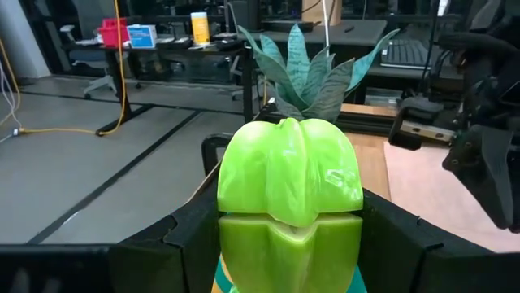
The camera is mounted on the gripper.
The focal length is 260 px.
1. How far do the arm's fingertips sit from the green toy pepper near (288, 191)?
Measured at the fingertips, my distance to the green toy pepper near (288, 191) is 1.2 in.
